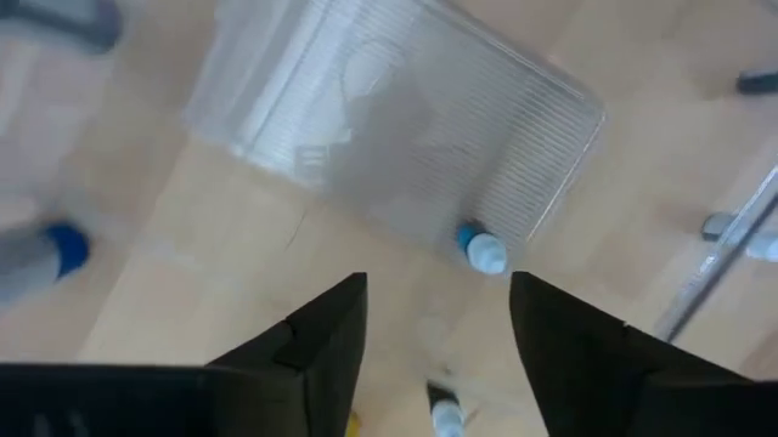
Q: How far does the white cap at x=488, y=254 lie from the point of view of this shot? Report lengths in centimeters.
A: It's 21.1 cm away.
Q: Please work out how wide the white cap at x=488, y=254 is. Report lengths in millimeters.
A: About 21 mm across.
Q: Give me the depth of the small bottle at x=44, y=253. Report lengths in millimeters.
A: The depth is 193 mm.
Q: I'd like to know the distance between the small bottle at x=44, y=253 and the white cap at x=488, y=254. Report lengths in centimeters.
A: It's about 22.5 cm.
